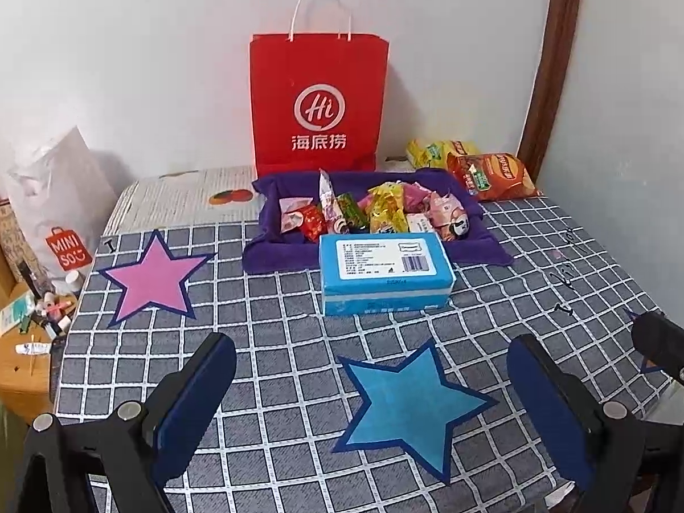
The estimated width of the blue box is 10 cm.
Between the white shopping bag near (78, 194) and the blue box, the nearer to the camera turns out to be the blue box.
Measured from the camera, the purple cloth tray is 45 cm away.
